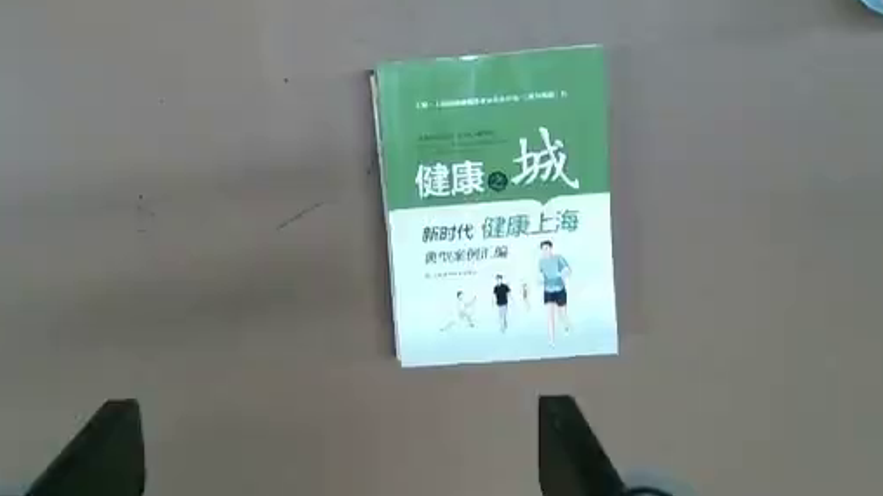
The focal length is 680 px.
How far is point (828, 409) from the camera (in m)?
0.578
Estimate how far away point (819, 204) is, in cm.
56.3
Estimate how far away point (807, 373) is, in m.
0.575
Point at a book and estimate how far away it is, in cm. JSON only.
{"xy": [491, 140], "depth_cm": 51.3}
